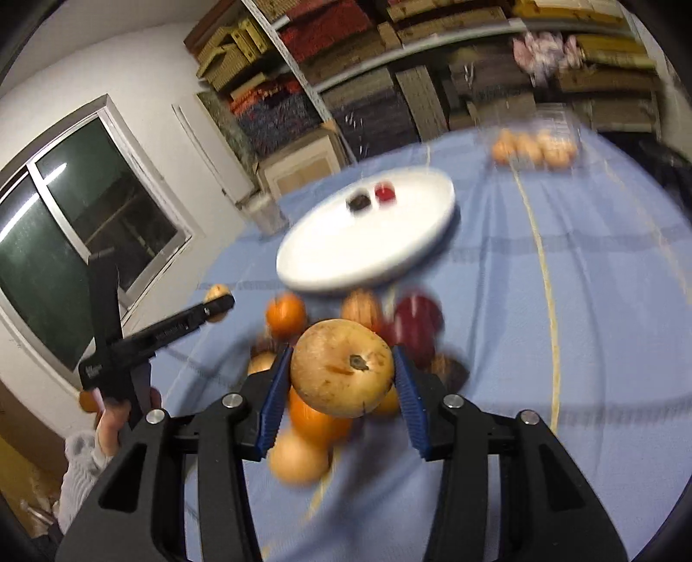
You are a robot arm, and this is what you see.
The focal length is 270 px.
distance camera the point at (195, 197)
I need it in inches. 52.5 inches
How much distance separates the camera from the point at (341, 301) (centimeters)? 29.7 centimeters
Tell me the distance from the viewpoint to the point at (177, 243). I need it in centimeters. 133.9 centimeters
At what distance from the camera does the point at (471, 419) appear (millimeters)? 64 millimeters
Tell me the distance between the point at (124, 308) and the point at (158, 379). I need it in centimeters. 105.0 centimeters
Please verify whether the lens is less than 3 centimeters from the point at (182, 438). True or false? false
